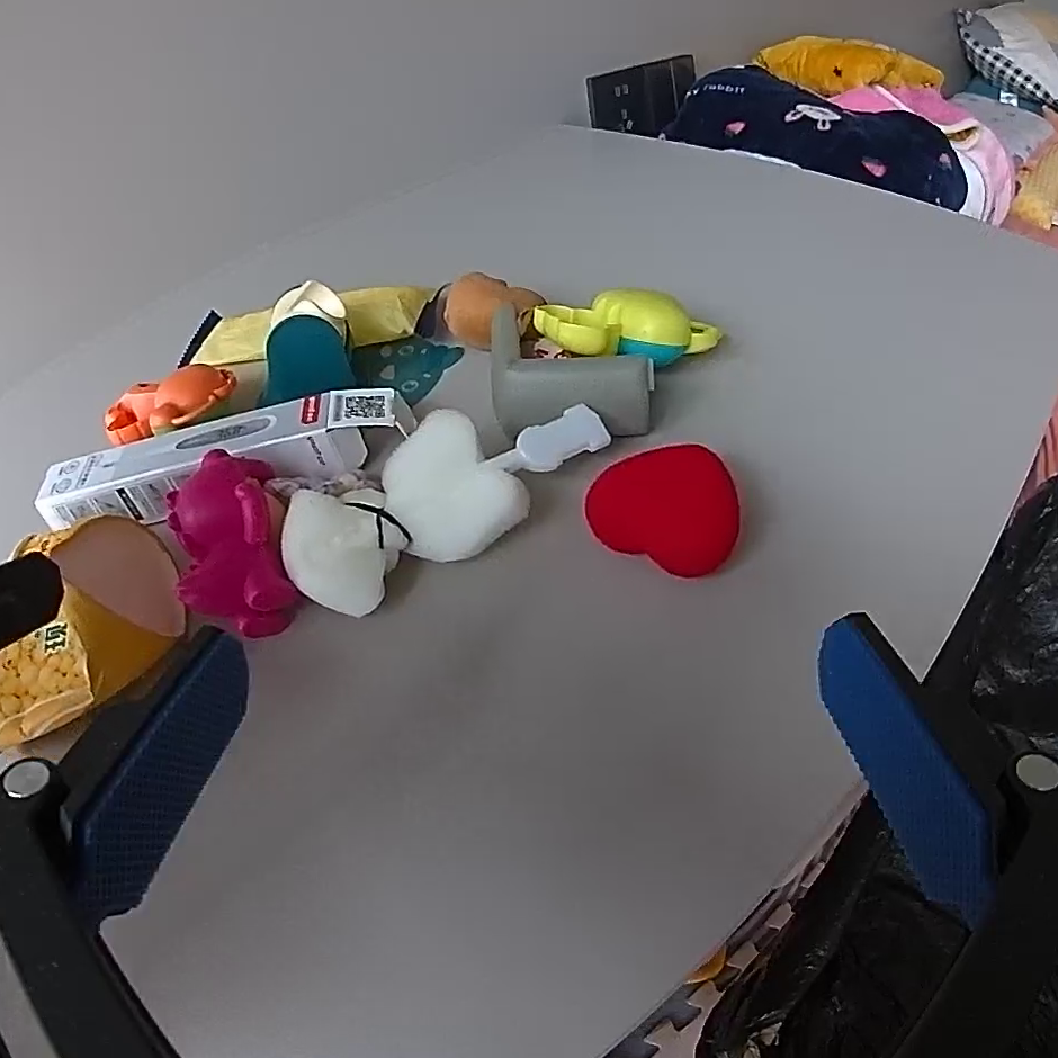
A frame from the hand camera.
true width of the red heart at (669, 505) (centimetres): 4.7
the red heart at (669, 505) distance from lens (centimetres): 20.2
